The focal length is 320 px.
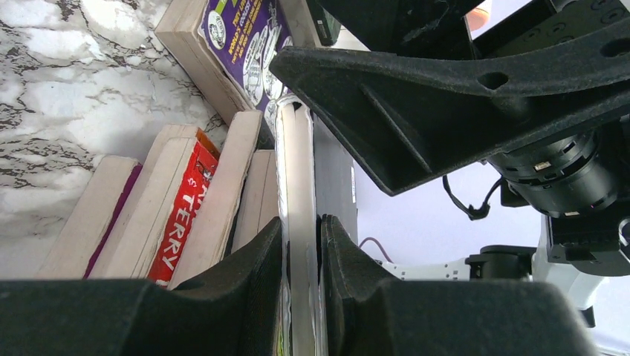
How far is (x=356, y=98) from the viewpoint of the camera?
13.1cm

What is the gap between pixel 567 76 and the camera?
99 millimetres

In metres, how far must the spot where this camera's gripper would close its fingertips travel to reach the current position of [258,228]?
0.03

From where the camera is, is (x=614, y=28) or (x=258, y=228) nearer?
(x=614, y=28)

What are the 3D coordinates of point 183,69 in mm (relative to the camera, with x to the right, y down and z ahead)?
(-94, -79, 223)

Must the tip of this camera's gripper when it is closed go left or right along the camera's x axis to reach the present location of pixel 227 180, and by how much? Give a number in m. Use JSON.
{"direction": "left", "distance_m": 0.039}

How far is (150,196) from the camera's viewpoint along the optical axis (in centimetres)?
14.3

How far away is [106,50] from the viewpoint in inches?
6.62

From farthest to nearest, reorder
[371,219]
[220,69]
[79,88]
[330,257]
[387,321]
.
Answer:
[371,219] > [220,69] > [79,88] > [330,257] > [387,321]

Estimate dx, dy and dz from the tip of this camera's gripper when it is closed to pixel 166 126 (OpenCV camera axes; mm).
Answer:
(-80, -50, 34)

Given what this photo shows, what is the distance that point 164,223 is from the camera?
13.6 centimetres

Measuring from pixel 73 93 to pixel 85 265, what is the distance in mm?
83

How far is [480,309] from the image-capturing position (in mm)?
32

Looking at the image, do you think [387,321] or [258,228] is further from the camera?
[258,228]

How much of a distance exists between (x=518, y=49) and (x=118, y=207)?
0.21m

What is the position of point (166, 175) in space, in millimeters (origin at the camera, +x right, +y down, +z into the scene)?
(-69, -3, 146)

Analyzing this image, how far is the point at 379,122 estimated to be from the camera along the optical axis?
0.451 ft

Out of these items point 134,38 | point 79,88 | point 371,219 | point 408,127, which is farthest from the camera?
point 371,219

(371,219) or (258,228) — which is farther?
(371,219)

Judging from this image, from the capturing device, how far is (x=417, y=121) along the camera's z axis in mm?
133

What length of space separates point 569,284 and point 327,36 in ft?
1.16

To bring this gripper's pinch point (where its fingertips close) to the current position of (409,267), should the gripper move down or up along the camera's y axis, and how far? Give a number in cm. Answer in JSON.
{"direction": "down", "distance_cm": 13.8}

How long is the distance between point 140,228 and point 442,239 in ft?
2.97

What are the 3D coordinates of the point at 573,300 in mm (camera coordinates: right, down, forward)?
(287, 133, 358)

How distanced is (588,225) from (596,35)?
0.16 metres

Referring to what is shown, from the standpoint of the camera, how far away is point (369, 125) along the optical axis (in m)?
0.14

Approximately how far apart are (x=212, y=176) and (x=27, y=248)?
0.09 meters
